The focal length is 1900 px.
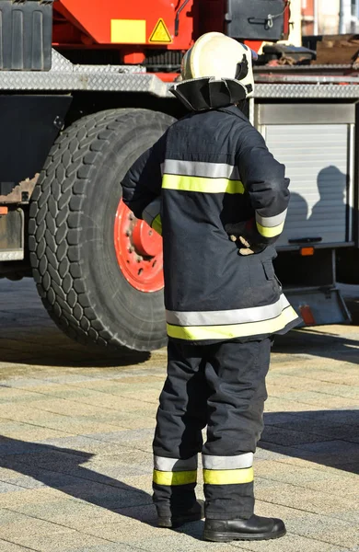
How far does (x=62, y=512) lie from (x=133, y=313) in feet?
13.7

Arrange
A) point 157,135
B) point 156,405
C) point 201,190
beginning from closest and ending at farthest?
point 201,190
point 156,405
point 157,135

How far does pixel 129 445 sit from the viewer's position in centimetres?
821

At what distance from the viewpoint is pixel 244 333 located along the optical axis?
6.42 m

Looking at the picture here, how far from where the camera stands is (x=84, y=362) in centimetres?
1139

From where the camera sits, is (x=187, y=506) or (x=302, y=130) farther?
(x=302, y=130)

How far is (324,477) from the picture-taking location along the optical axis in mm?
7495

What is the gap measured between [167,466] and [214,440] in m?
0.25

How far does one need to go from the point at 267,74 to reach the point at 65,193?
336cm

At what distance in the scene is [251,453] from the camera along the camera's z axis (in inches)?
254

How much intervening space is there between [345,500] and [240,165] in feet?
4.77

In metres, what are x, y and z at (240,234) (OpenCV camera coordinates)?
(0.21, -0.14, 6.40)

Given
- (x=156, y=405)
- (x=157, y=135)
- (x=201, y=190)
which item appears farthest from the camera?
(x=157, y=135)

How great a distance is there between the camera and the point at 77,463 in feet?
25.6

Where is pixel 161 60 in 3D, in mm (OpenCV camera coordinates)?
(-114, -1376, 12136)

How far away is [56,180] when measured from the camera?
416 inches

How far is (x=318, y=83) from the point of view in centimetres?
1290

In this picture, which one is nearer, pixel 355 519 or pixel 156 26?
pixel 355 519

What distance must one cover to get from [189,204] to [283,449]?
6.38 ft

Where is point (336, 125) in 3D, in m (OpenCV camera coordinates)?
(1.02, -0.98, 12.39)

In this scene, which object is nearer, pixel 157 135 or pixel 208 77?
pixel 208 77

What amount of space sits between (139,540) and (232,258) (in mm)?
997

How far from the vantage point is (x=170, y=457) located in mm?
6544
